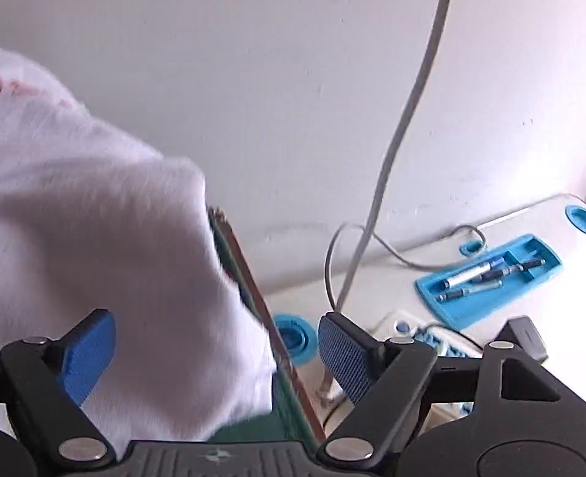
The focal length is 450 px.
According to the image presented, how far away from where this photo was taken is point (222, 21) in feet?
1.144

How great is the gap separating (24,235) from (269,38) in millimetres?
295

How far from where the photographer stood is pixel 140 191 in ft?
0.548

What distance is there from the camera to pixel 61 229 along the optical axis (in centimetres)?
16.0

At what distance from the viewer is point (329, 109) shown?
456mm

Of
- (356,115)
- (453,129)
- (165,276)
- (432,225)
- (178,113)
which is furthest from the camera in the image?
(432,225)

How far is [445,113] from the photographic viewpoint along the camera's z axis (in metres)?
0.537

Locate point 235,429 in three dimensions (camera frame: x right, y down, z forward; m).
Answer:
(-0.033, 0.120, 0.266)

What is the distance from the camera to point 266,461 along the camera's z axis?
58mm

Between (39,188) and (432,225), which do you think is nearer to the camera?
(39,188)

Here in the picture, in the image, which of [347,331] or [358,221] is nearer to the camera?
[347,331]

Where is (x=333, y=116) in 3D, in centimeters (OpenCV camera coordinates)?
(4.4, -12.6, 46.4)

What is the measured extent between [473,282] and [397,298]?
13.3 cm

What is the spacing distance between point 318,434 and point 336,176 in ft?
1.029

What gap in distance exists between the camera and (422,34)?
1.471 ft

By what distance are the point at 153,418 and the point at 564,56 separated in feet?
2.453

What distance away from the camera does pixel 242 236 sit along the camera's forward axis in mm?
509

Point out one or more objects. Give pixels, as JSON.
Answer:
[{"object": "grey cable", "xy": [428, 52]}]
